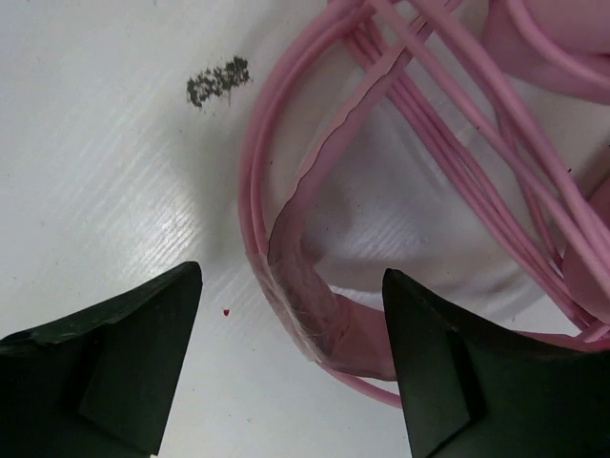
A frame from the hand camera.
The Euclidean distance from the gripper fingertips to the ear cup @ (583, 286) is 13 centimeters.
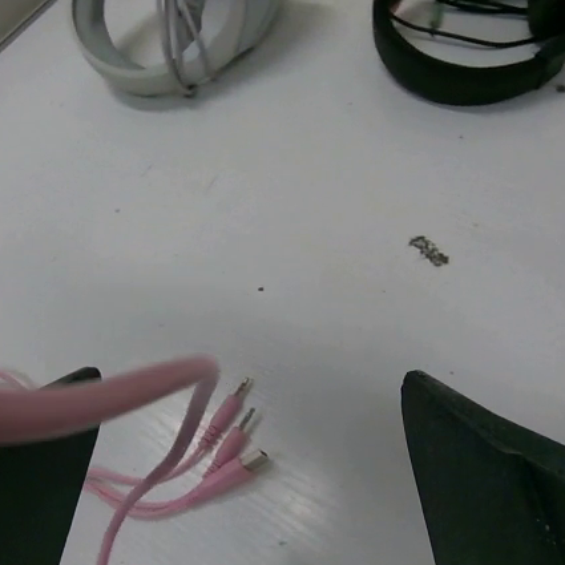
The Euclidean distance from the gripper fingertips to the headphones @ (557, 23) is 38 centimeters.
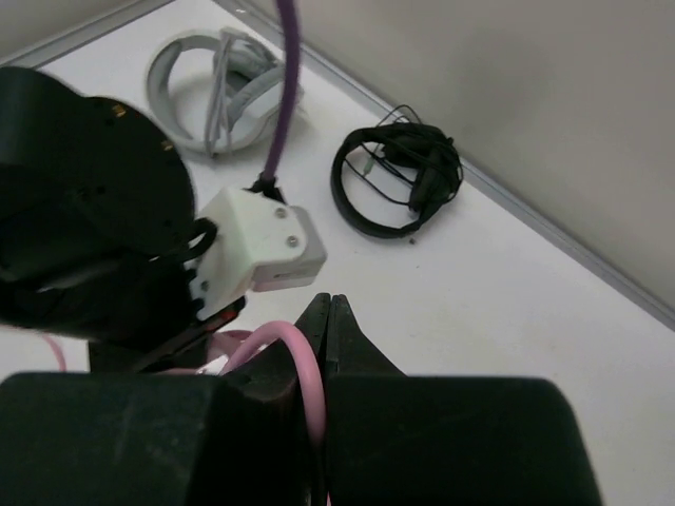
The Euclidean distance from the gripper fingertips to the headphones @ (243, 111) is 44 centimeters.
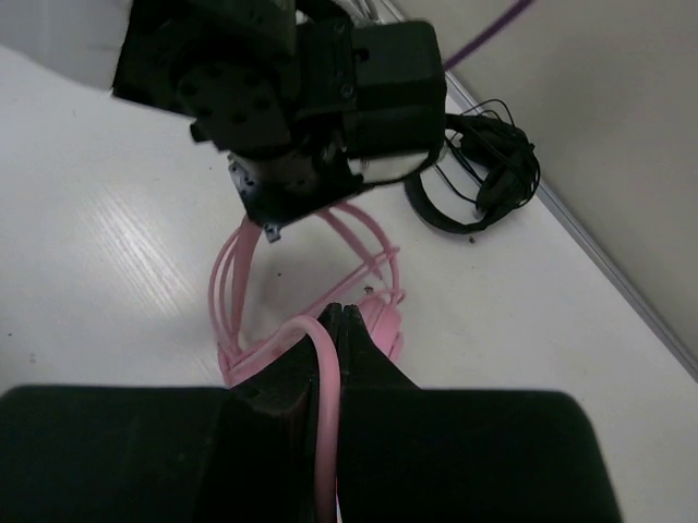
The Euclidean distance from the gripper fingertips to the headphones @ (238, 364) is 31 centimeters.
